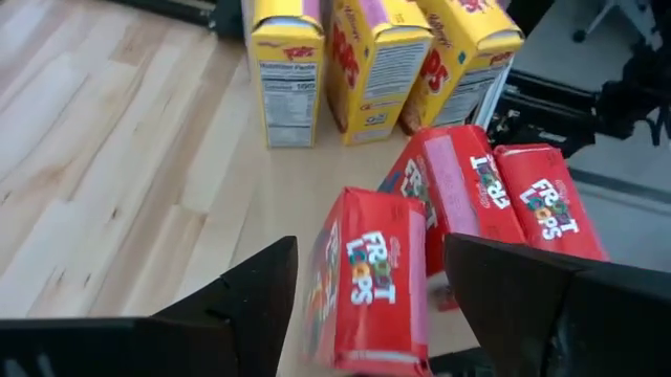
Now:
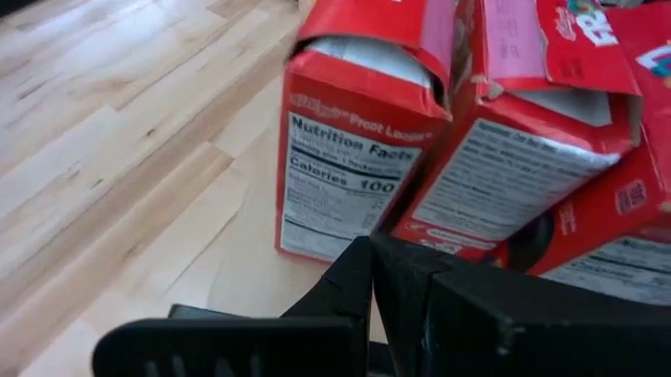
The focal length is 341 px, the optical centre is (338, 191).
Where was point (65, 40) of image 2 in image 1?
out of view
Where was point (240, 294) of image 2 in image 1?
hidden
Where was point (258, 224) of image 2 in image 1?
hidden
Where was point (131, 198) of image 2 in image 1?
[128, 283]
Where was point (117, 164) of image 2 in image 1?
[98, 256]
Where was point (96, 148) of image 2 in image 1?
[68, 246]
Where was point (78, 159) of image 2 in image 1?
[54, 264]
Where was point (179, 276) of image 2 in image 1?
hidden
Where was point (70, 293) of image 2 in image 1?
out of view
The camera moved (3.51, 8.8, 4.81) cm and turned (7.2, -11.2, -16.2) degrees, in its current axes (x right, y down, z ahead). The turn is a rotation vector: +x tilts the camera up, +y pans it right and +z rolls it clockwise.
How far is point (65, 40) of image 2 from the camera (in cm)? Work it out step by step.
Same point in image 1: out of view, so can't triangulate
Estimated depth ≈ 47.8 cm
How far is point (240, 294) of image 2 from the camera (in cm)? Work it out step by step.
Same point in image 1: hidden, so can't triangulate
Estimated depth ≈ 33.3 cm
